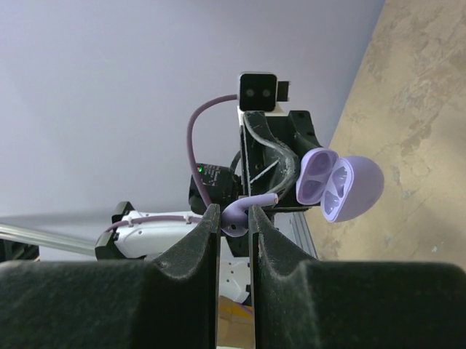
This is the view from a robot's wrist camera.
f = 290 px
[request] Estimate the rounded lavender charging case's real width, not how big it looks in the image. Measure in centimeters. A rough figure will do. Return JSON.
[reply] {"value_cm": 5}
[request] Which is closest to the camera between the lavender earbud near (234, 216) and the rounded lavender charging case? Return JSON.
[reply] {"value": "lavender earbud"}
